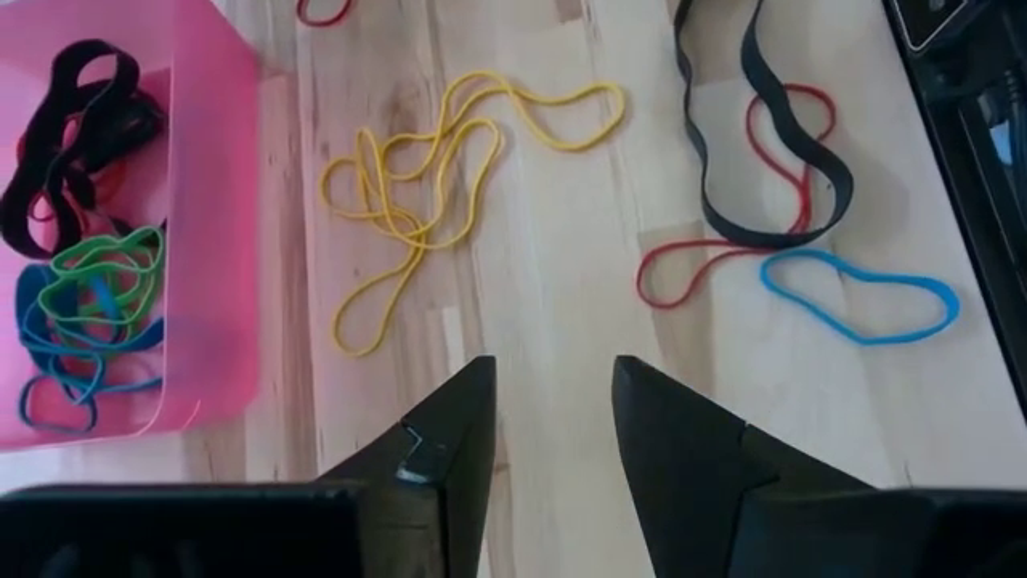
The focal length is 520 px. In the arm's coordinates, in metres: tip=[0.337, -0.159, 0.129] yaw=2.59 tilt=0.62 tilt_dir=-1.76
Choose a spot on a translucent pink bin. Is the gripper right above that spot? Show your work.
Translucent pink bin: at (190, 183)
Going straight down, the gripper lands at: (613, 400)
Offset right in the image ≈ -0.200 m
Offset up in the image ≈ 0.105 m
Image right, in the arm's axes = (cos(yaw), sin(yaw)) = (cos(2.59), sin(2.59)) = (-0.852, 0.524)
Image up, in the arm's axes = (-sin(yaw), cos(yaw)) = (-0.524, -0.852)
Move = offset right × image right + offset up × image up = -0.200 × (-0.852, 0.524) + 0.105 × (-0.524, -0.852) = (0.115, -0.194) m
Target = tip + move = (0.337, -0.159) + (0.115, -0.194) = (0.452, -0.353) m
Length of the move = √(0.115² + (-0.194)²) = 0.226 m
Lined up (within 0.02 m)? 0.226 ≥ 0.02, so no
